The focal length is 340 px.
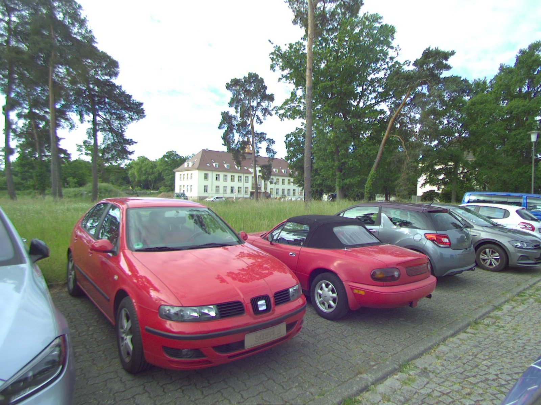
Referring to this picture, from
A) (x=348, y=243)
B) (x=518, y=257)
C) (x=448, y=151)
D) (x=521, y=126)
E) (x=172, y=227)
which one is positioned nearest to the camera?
(x=348, y=243)

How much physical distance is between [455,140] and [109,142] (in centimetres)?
4989

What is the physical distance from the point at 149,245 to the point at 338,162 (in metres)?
42.5

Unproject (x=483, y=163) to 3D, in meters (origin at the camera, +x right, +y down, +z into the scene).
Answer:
(31.57, -5.56, 49.61)

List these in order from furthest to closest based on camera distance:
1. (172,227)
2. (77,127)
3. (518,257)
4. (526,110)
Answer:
(526,110)
(77,127)
(518,257)
(172,227)

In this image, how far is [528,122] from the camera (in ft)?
166

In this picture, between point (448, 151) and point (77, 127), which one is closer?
point (77, 127)

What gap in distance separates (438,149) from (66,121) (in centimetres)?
5103

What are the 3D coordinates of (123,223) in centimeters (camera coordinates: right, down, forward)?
(-193, 26, 440)

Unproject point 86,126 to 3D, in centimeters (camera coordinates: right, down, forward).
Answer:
(-2146, -863, 3921)

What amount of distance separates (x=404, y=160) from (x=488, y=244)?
126ft

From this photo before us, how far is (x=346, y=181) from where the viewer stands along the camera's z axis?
150 ft

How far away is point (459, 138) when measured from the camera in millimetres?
51869

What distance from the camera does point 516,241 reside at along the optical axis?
7.61 m

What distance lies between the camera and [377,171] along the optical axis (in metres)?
45.4

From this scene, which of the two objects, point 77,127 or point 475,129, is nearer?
point 77,127

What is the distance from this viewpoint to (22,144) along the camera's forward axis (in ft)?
150

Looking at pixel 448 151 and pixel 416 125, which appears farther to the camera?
pixel 448 151

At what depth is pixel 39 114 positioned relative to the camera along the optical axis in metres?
45.9

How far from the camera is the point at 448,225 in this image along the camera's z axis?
20.0 feet

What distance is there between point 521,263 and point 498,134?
201 ft

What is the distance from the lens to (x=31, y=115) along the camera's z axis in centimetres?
3868

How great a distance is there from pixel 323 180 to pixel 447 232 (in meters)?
65.2
